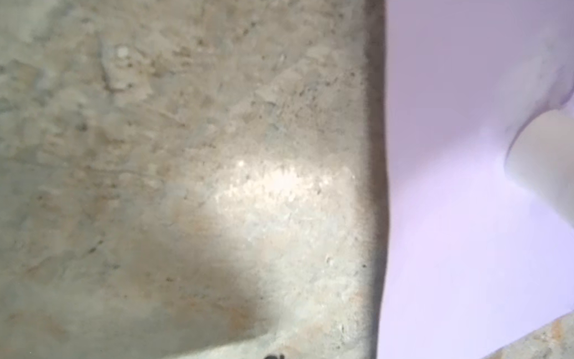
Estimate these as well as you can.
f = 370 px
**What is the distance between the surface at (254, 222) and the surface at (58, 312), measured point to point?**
Around 4.5 cm.

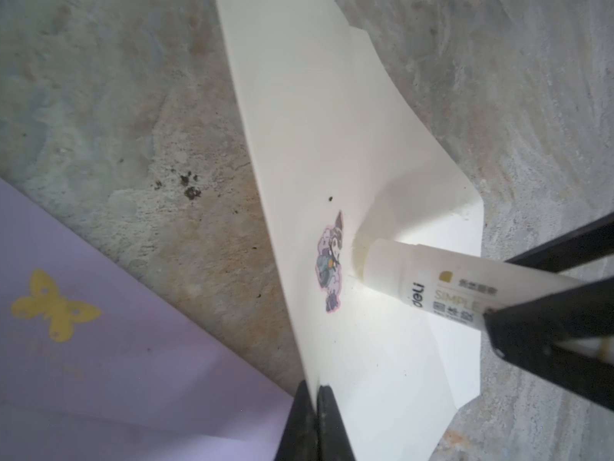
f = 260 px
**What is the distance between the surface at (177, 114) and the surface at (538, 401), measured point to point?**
Around 29.2 cm.

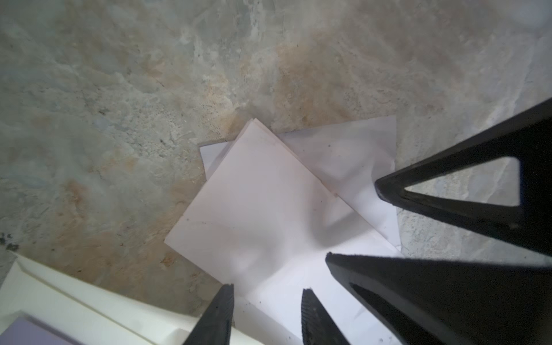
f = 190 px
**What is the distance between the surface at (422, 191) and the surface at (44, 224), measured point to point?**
Around 24.3 cm.

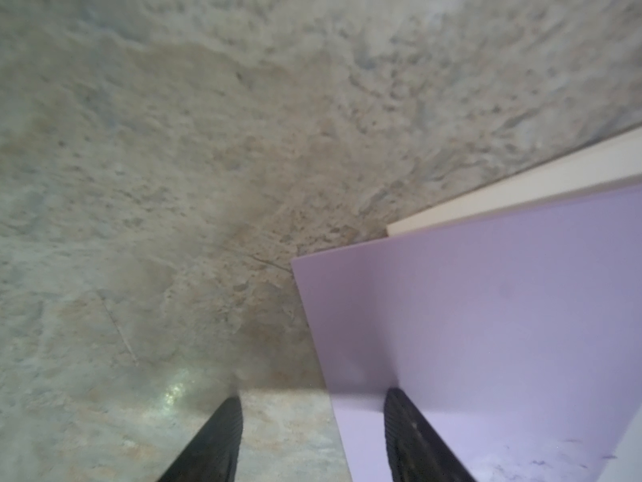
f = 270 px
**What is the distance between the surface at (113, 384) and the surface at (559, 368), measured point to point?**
Around 14.4 cm.

